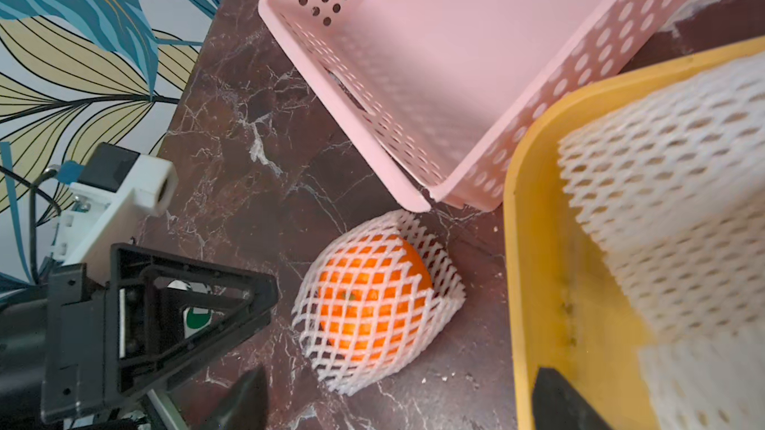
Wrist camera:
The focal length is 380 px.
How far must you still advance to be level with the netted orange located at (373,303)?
Still 9.4 cm.

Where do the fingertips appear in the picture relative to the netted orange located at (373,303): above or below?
In the picture, the fingertips are below the netted orange located at (373,303).

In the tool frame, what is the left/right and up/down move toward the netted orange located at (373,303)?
Shift 1.4 cm left and 6.5 cm down.

